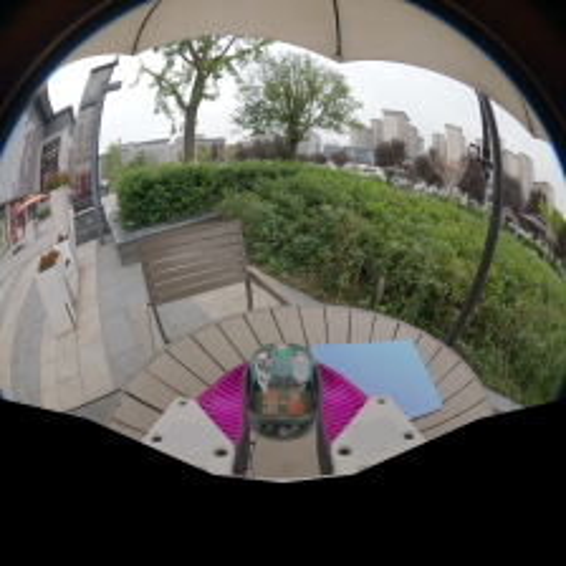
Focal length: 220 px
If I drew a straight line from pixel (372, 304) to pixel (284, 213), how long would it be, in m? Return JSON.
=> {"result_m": 1.45}
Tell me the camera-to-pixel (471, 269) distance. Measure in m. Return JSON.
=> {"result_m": 1.11}
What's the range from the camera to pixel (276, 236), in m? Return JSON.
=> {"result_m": 2.37}
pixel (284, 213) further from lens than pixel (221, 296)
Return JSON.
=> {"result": true}
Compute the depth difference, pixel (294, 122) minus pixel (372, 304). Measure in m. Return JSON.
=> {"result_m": 3.16}
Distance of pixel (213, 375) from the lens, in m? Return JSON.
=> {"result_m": 0.39}
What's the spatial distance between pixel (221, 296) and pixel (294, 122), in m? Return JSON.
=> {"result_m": 5.37}
